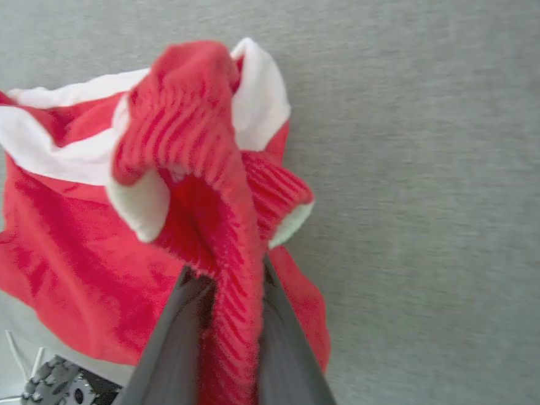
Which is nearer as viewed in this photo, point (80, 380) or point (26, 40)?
point (26, 40)

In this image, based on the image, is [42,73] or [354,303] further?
[42,73]

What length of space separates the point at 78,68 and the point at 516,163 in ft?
0.78

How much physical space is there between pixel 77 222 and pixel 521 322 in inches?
8.11

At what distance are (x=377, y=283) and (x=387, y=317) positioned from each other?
14 mm

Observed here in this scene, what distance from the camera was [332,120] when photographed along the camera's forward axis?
0.440ft

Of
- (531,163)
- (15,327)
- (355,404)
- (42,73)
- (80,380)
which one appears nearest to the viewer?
(531,163)

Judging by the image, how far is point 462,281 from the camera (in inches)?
4.81

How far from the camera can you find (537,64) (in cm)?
11.4

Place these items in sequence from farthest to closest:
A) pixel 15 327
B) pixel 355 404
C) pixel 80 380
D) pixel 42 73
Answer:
pixel 80 380 → pixel 15 327 → pixel 42 73 → pixel 355 404

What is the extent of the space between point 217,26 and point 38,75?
0.15m

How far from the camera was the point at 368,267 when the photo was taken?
132 mm

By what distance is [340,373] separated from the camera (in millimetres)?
138

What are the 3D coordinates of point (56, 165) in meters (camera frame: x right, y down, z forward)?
(-0.121, -0.021, 0.157)

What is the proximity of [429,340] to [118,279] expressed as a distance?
0.473 feet

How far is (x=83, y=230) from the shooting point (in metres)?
0.16

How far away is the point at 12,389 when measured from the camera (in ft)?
2.47

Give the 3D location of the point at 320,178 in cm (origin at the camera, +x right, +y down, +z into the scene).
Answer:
(2.2, -1.0, 13.6)

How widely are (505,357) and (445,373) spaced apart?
2.2cm

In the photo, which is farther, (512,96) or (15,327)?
(15,327)

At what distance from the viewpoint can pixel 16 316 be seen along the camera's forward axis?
0.713 ft

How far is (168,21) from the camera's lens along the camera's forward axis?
6.53 inches

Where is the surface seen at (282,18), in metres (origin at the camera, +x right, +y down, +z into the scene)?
(0.006, -0.087, 0.144)
